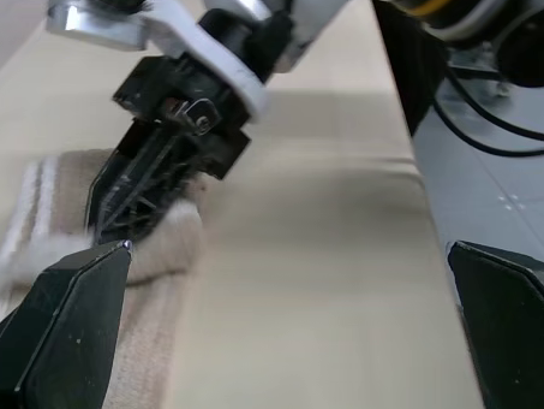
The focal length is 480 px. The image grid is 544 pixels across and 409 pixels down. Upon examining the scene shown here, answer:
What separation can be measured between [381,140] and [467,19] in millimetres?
123

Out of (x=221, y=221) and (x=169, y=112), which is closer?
(x=169, y=112)

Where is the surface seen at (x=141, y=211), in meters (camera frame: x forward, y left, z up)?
(0.245, 0.069, -0.004)

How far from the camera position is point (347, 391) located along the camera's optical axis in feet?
0.730

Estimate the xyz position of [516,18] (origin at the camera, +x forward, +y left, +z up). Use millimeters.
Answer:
(257, -128, 97)

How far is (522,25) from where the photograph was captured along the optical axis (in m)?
0.257

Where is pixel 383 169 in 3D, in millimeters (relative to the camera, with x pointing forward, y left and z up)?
(344, -79, 25)

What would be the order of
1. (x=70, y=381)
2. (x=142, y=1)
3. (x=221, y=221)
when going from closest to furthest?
1. (x=70, y=381)
2. (x=142, y=1)
3. (x=221, y=221)

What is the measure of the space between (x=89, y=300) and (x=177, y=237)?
0.186 m

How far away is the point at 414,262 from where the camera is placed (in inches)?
11.05

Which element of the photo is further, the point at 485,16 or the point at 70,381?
the point at 485,16

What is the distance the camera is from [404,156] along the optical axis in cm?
35.4

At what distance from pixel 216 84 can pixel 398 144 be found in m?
0.178

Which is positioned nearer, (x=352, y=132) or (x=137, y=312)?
(x=137, y=312)

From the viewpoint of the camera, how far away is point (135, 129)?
249 millimetres

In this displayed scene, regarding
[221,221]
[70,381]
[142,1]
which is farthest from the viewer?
[221,221]

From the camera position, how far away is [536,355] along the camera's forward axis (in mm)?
75

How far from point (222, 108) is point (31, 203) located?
15.7 centimetres

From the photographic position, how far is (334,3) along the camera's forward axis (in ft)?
0.864

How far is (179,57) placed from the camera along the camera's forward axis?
0.233 meters

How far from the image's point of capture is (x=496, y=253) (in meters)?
0.092

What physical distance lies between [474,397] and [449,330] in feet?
0.120
